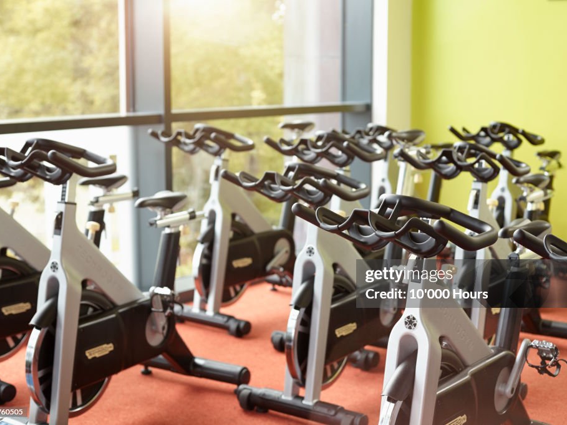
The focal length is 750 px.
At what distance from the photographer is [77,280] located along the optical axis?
2.70m

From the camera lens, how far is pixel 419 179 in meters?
3.84

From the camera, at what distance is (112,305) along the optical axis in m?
2.95

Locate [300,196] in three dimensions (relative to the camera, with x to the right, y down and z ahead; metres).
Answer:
(0.06, -0.06, 2.79)

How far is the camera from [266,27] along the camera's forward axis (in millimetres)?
5295

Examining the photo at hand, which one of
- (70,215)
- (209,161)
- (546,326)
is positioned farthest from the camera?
(209,161)

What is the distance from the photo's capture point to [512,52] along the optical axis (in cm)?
525

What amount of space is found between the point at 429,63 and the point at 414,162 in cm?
253

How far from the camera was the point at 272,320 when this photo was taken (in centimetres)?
428

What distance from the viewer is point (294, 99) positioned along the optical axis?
18.3 feet

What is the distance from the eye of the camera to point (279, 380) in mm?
3391

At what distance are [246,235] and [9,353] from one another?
1376mm

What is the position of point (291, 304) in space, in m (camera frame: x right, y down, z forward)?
(0.03, 0.35, 2.89)

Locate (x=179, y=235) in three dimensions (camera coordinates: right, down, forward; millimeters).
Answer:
(-445, 97, 3223)

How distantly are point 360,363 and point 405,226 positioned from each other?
1817 millimetres

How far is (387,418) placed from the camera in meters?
2.01

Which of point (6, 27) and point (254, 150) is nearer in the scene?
point (6, 27)

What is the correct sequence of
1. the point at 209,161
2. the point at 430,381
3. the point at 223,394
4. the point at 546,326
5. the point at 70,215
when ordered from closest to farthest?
the point at 430,381 < the point at 70,215 < the point at 223,394 < the point at 546,326 < the point at 209,161

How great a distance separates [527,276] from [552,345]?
485 millimetres

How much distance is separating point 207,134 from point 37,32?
109 cm

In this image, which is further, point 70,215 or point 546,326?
point 546,326

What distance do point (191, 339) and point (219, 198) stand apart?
757mm
